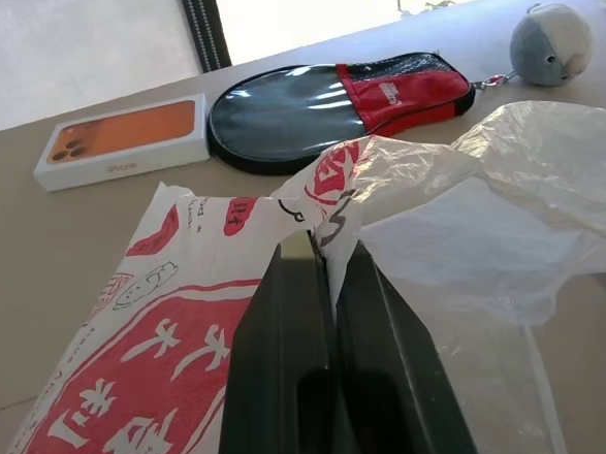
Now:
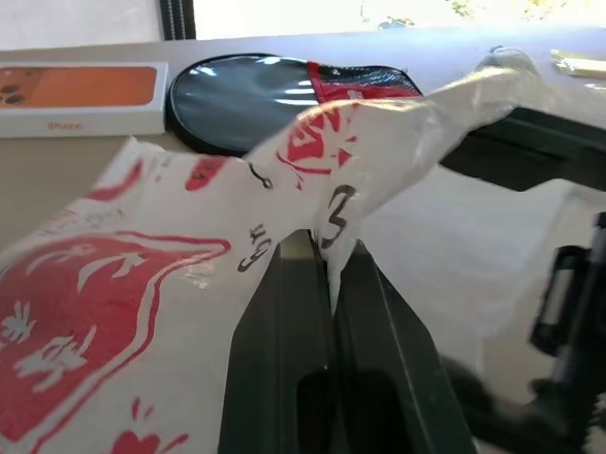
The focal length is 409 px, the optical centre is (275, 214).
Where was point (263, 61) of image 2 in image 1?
[293, 73]
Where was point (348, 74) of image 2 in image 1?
[378, 68]
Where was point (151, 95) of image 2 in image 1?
[192, 126]
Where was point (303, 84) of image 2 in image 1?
[334, 86]
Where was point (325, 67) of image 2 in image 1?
[354, 66]
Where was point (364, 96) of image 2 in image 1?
[396, 88]
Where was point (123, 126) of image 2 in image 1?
[171, 158]
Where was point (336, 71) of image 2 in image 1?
[366, 67]
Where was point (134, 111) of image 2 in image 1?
[179, 143]
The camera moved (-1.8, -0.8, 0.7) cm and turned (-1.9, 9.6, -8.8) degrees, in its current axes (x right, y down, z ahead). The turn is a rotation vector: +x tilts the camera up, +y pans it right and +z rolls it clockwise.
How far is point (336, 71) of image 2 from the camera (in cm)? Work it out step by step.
Match in image 1: (366, 67)
Lens distortion: small
With the camera's turn undone = (366, 67) rotated by (1.9, -9.6, 8.8) degrees = (319, 66)
Parallax in x = 319 - 336 = -17 px
Pixels from centre = 319 - 275 = 44 px
Depth = (focal length * move right - pixels from centre * move ahead) / parallax = (409 * (-1.8) - 44 * 0.7) / (-17) = (-736.2 - 30.8) / (-17) = -767 / (-17) = 45.1 cm
